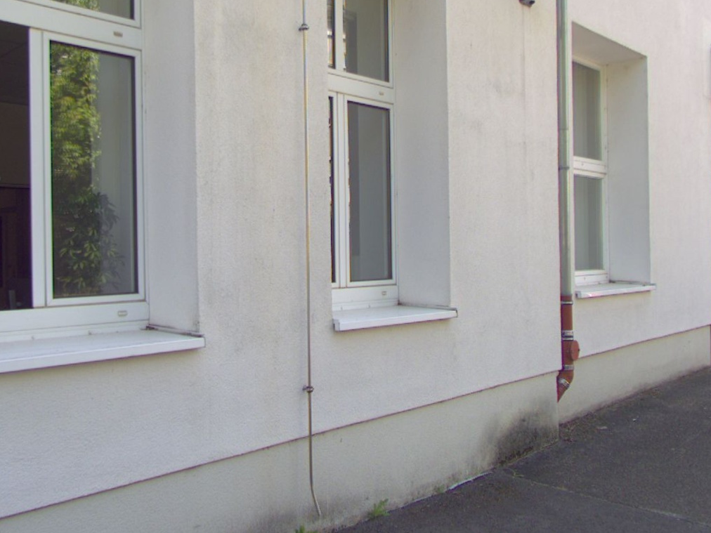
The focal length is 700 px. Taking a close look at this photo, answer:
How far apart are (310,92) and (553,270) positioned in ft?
9.36

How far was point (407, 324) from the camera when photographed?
13.9ft

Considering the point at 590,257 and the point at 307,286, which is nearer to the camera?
the point at 307,286

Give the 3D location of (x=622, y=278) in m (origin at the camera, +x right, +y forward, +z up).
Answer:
(2.72, 7.97, -0.11)

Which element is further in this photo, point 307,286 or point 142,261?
point 307,286

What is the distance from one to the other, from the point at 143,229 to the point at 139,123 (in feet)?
1.65

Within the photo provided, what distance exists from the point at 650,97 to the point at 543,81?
2663mm

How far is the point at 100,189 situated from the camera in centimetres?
362

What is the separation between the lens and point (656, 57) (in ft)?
25.9

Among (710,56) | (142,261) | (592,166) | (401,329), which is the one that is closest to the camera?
(142,261)

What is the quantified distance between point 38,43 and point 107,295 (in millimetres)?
1138

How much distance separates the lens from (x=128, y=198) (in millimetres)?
3388

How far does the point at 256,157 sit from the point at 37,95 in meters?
1.05

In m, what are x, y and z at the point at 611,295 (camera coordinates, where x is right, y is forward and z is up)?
(2.25, 6.82, -0.24)

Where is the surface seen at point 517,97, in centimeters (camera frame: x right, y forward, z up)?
(113, 530, 117)

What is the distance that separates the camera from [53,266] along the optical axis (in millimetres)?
2914

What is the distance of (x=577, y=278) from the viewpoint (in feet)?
24.0

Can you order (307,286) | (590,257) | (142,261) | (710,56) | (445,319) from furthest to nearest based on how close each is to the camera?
1. (710,56)
2. (590,257)
3. (445,319)
4. (307,286)
5. (142,261)

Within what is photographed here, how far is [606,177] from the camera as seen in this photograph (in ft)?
27.0

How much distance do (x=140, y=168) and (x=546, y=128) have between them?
11.4ft

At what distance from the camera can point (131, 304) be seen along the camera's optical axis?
10.7ft

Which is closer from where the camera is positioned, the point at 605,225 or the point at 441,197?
the point at 441,197

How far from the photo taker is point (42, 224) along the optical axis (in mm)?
2860
